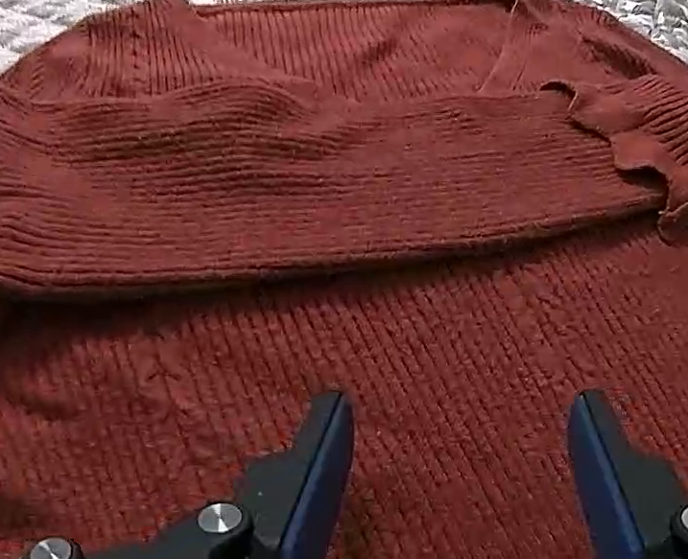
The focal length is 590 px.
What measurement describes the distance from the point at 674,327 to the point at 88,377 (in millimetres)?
173

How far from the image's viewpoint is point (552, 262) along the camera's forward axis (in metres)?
0.181

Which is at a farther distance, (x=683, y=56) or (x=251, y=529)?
(x=683, y=56)

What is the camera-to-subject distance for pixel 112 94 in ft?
0.688

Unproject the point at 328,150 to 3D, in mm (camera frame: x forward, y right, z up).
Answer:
(198, -6, 44)

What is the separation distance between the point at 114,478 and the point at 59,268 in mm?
58

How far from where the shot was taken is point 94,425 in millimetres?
133

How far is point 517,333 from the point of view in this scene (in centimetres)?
16.3

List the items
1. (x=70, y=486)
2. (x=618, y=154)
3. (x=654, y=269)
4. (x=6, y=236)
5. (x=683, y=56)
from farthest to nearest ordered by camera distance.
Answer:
(x=683, y=56)
(x=618, y=154)
(x=654, y=269)
(x=6, y=236)
(x=70, y=486)

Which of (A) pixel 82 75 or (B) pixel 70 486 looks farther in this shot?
(A) pixel 82 75

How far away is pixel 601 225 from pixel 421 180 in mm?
66

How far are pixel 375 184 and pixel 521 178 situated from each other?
5.2 cm

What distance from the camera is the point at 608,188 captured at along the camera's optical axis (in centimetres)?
19.8

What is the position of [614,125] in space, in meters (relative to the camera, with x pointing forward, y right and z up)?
(0.215, 0.108, 0.063)

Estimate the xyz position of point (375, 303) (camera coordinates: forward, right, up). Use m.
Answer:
(0.165, 0.009, -0.007)

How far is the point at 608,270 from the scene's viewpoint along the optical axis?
18.2 cm

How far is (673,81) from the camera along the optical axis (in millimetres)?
260

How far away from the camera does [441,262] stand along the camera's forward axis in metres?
0.176

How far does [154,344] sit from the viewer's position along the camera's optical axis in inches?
5.85

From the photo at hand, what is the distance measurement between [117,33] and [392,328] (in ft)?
0.621

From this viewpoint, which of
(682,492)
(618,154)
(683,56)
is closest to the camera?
(682,492)

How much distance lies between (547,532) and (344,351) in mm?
69

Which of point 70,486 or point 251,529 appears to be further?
point 70,486
